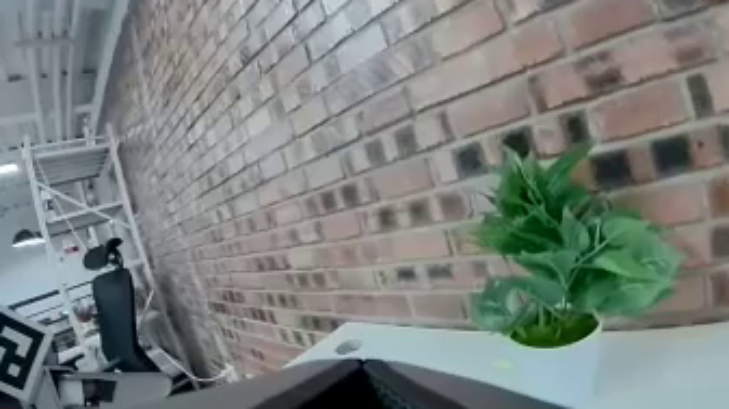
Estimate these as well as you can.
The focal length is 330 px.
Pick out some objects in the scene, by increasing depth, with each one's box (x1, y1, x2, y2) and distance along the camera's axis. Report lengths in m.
1. green potted plant: [474, 147, 681, 348]; 0.278 m
2. black office chair: [82, 238, 160, 372]; 1.432 m

